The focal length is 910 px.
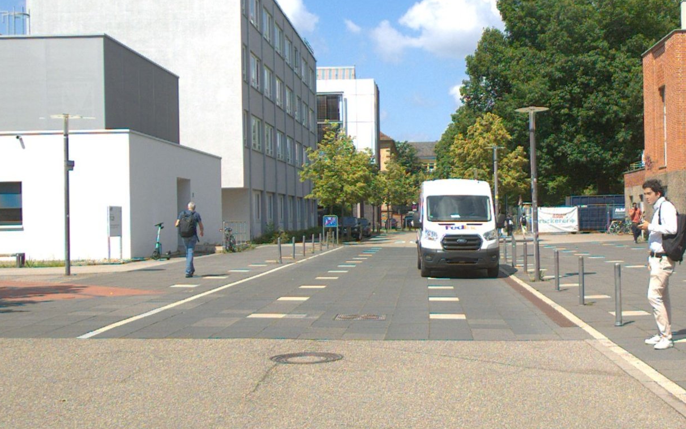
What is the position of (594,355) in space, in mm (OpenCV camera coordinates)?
(2709, 1452, 9684)

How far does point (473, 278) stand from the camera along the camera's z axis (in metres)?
22.3

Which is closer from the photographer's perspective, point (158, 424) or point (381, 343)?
point (158, 424)

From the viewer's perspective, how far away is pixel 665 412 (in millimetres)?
6877

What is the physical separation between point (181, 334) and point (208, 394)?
13.4ft

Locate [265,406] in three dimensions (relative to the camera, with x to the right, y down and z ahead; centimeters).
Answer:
(-61, 146, 738)

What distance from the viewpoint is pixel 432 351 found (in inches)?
404

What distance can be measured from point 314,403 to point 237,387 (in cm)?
107

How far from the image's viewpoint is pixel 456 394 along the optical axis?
7.68m

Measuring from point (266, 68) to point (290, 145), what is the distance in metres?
10.6

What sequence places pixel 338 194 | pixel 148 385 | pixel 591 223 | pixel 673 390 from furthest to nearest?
pixel 591 223 > pixel 338 194 > pixel 148 385 > pixel 673 390

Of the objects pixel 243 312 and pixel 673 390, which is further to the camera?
pixel 243 312

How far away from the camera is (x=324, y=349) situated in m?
10.4

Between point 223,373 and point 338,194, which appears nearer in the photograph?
point 223,373

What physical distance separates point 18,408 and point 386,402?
2.95 metres

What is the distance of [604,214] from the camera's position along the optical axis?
216 ft

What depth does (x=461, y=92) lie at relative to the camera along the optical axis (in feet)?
257

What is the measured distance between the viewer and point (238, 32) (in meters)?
52.2

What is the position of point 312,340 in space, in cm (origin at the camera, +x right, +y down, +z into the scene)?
(-36, 145, 1115)

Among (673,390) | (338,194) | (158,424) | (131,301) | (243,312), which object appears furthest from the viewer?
(338,194)

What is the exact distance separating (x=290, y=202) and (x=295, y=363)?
61526 mm

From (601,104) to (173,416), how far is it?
210ft

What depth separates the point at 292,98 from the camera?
72.4m
